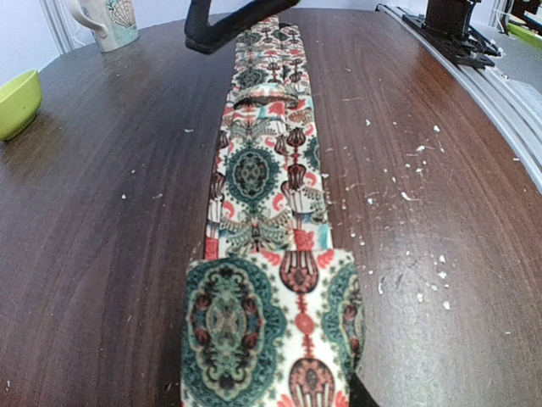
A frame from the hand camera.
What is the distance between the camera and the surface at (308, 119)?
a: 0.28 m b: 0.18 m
b: 0.18 m
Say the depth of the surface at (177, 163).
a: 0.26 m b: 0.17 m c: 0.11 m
b: 0.17 m
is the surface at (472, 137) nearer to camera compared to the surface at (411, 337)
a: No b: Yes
a: No
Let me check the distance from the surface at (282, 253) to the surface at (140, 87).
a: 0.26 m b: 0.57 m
a: 0.26 m
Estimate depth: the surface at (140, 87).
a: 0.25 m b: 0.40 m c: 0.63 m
a: 0.25 m
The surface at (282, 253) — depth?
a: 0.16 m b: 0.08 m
b: 0.08 m
